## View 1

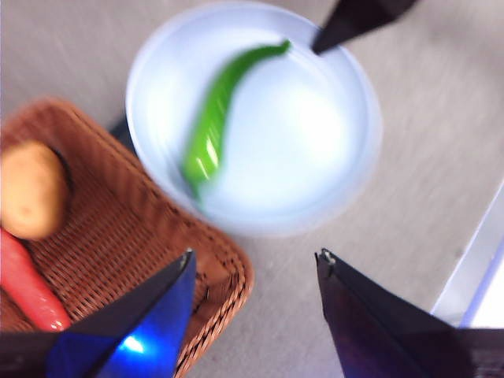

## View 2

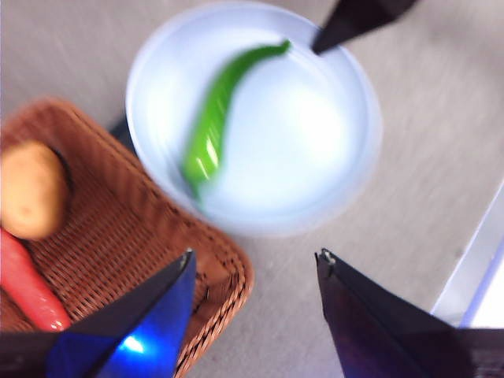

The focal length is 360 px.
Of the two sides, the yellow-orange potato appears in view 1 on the left.
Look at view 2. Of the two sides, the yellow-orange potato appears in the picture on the left.
